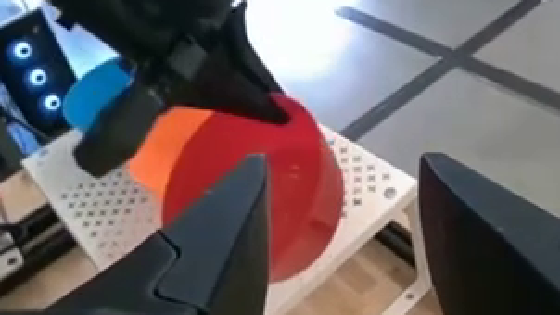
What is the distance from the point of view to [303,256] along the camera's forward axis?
1.267ft

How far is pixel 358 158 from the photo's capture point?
0.497m

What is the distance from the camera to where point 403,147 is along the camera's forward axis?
1864 mm

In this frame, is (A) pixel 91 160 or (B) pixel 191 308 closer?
(B) pixel 191 308

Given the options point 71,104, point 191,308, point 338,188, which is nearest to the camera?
point 191,308

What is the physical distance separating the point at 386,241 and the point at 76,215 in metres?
0.286

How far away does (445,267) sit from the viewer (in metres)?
0.096

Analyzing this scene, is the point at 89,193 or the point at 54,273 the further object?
the point at 54,273

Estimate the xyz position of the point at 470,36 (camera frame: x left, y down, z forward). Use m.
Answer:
(-0.715, -0.456, 2.208)

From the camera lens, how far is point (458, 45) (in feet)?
7.170

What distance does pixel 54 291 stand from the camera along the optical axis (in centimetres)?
65.7

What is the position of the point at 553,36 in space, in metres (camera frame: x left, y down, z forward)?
(-0.984, -0.435, 2.094)

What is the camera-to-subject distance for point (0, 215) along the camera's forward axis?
740 mm

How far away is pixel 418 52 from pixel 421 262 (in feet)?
5.824

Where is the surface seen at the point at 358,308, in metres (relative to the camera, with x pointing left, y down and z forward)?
(-0.071, 0.134, 0.560)

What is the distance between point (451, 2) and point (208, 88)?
227.1 centimetres

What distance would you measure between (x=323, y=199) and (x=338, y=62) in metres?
1.957

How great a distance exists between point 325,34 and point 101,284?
2451mm

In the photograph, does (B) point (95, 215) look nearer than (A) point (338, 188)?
No

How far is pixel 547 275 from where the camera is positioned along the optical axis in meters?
0.067

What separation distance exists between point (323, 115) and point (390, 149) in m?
0.301

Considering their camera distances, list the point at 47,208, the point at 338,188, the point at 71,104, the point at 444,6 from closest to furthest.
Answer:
the point at 338,188 < the point at 71,104 < the point at 47,208 < the point at 444,6

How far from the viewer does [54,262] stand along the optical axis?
688 mm
